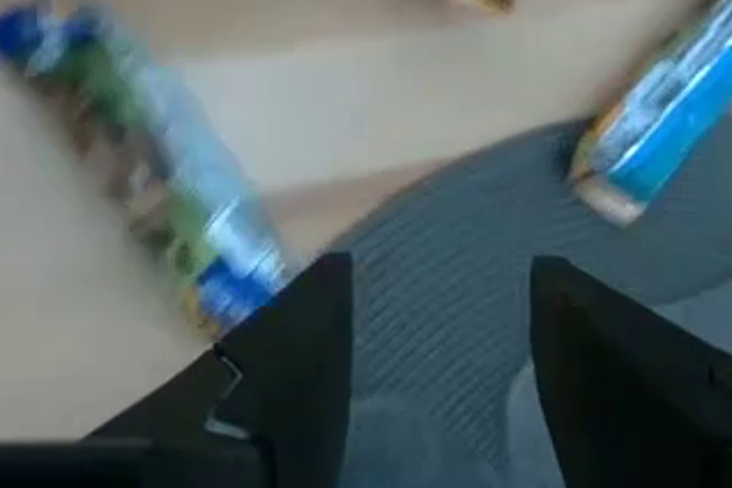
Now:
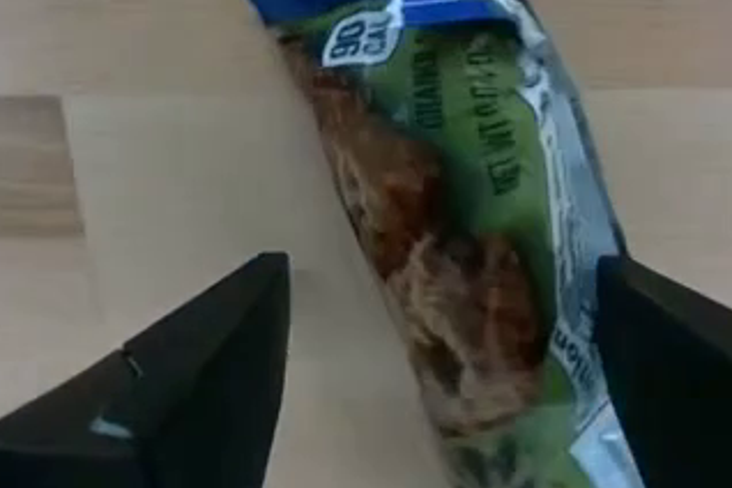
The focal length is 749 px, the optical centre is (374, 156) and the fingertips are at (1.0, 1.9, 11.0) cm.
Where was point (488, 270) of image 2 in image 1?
[130, 140]
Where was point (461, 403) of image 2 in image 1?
[132, 210]
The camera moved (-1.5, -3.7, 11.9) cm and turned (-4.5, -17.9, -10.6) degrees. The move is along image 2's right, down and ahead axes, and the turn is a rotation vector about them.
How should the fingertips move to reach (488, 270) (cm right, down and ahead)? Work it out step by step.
Match in image 1: (130, 140)
Lens distortion: small
Without the rotation = (130, 140) rotated by (4.5, 17.9, 10.6) degrees = (382, 61)
Shift in y = 61 - 270 = -209 px
Pixels from centre = 61 - 156 = -95 px
Depth = (focal length * move down - pixels from centre * move ahead) / shift = (749 * (-3.7) - (-95) * 11.9) / (-209) = (-2771.3 - (-1130.5)) / (-209) = -1640.8 / (-209) = 7.9 cm
Right of the camera = (x - centre x) * depth / focal length = (488 - 374) * 7.9 / 749 = 1.2 cm
Down from the camera = (y - centre y) * depth / focal length = (270 - 156) * 7.9 / 749 = 1.2 cm
From the fingertips = (right, down, depth) - fingertips = (1.2, 1.2, 7.9) - (1.0, 1.9, 11.0) = (0.2, -0.7, -3.1) cm
Between the fingers? maybe
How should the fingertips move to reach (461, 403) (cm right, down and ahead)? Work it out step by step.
Match in image 1: (132, 210)
Lens distortion: small
Without the rotation = (132, 210) rotated by (4.5, 17.9, 10.6) degrees = (373, 128)
Shift in y = 128 - 403 = -275 px
Pixels from centre = 128 - 156 = -28 px
Depth = (focal length * move down - pixels from centre * move ahead) / shift = (749 * (-3.7) - (-28) * 11.9) / (-275) = (-2771.3 - (-333.2)) / (-275) = -2438.1 / (-275) = 8.9 cm
Right of the camera = (x - centre x) * depth / focal length = (461 - 374) * 8.9 / 749 = 1.0 cm
Down from the camera = (y - centre y) * depth / focal length = (403 - 156) * 8.9 / 749 = 2.9 cm
From the fingertips = (right, down, depth) - fingertips = (1.0, 2.9, 8.9) - (1.0, 1.9, 11.0) = (0.0, 1.0, -2.1) cm
Between the fingers? yes
